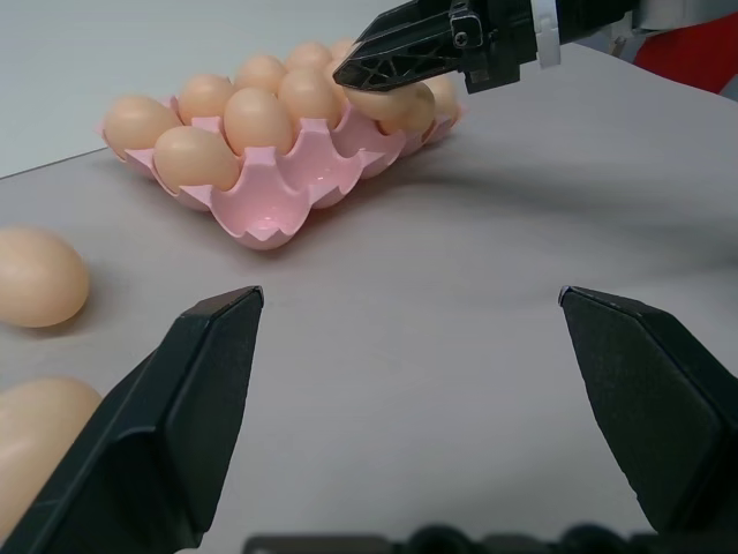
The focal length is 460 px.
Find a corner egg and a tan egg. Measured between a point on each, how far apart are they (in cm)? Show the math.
Corner egg: at (136, 120), depth: about 24.4 cm
Tan egg: at (255, 120), depth: about 25.6 cm
Offset across the image: about 6.2 cm
Depth offset = 25.6 - 24.4 = 1.2 cm
Distance = sqrt(offset across the image^2 + depth offset^2) = sqrt(6.2^2 + 1.2^2) = 6.3 cm
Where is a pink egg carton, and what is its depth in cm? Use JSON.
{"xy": [262, 212], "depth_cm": 25.0}
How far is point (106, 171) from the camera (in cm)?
27.5
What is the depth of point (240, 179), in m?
0.244
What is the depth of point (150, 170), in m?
0.237
